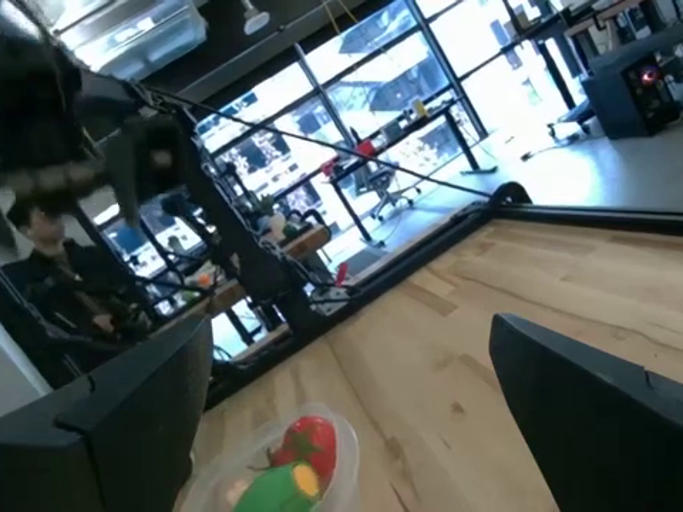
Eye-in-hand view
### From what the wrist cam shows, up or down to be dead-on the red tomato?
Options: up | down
down

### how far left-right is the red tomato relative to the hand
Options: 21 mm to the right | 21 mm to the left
21 mm to the left

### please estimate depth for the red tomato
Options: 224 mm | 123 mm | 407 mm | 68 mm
407 mm

